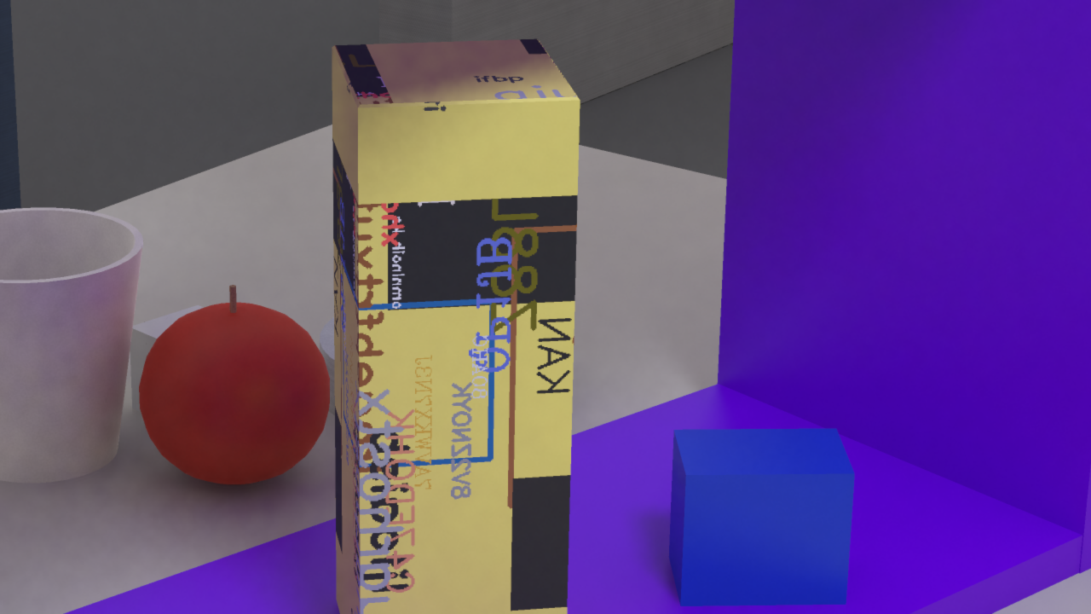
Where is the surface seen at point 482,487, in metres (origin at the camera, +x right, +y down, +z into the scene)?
(-0.019, 0.055, 0.842)

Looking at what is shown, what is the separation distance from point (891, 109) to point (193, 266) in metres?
0.389

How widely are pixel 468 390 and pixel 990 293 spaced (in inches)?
9.48

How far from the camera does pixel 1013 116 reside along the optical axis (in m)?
0.958

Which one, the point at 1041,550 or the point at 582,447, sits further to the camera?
the point at 582,447

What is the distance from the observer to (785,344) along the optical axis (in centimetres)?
106.9

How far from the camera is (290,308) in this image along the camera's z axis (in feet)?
3.976

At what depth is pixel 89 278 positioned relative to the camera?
1005mm

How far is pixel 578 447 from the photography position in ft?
3.417

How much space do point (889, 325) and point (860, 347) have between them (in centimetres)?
1.9

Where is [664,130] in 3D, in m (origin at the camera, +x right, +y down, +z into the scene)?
(0.167, -0.248, 3.870)

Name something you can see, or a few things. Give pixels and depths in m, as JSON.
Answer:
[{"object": "box", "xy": [453, 326], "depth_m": 0.821}]

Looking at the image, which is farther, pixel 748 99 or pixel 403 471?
pixel 748 99

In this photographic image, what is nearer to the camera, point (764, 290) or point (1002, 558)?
point (1002, 558)

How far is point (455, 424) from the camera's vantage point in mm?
833

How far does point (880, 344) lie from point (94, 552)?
0.299 m

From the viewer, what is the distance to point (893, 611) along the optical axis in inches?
36.24

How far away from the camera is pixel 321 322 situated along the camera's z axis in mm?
1196
